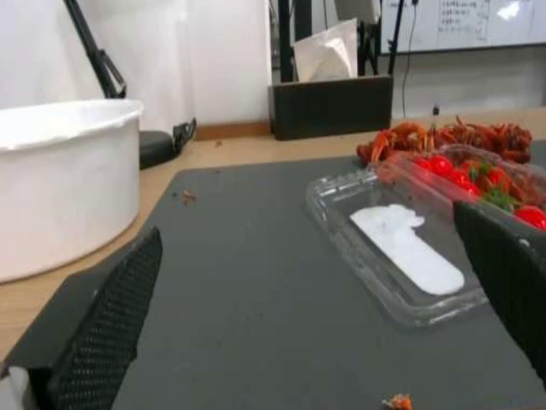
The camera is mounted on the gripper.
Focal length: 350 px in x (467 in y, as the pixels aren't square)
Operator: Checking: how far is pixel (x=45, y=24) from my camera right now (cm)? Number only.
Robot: 68.2
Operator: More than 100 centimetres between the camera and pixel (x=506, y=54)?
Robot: Yep
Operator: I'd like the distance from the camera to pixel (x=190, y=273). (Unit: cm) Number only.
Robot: 28.8
